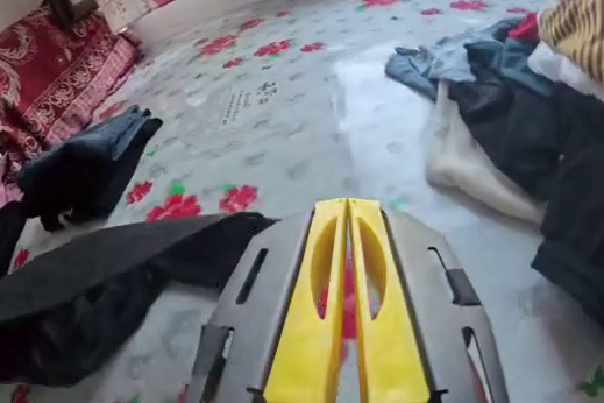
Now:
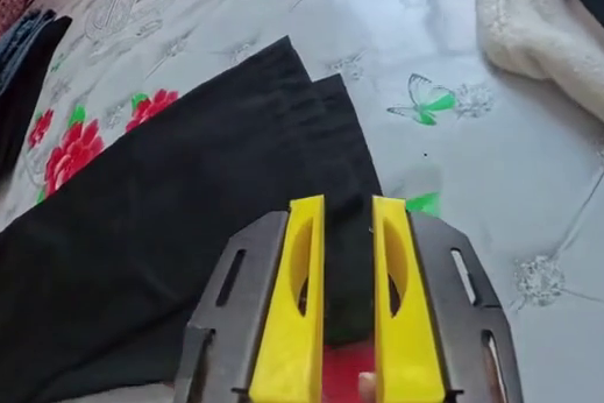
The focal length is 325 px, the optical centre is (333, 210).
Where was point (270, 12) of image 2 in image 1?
[315, 151]
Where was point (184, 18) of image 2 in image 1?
[260, 144]
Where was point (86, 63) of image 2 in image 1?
[182, 157]
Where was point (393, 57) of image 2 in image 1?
[380, 179]
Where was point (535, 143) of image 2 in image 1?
[447, 218]
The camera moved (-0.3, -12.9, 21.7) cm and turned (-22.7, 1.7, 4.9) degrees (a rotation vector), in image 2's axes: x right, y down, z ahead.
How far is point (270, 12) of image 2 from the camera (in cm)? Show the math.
Match in image 1: (315, 151)
Lens distortion: too large to triangulate
Depth by eye ~ 31.7 cm
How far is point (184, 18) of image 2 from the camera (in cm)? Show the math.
Match in image 1: (260, 144)
Lens distortion: too large to triangulate
Depth by eye ~ 36.3 cm
